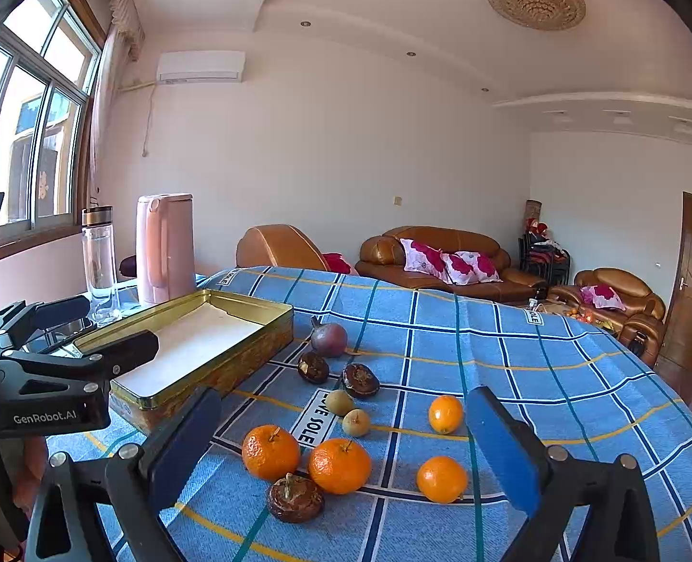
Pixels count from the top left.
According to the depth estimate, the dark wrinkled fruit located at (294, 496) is 6.1 inches from the camera.
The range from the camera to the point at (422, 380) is 13.8 inches.
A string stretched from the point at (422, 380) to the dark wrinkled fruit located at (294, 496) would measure 9.3 inches.
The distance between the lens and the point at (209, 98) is 81.1 inches.
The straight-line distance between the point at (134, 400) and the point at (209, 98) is 108.9 inches.
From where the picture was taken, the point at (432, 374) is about 14.4 inches away.
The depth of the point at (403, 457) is 8.8 inches.
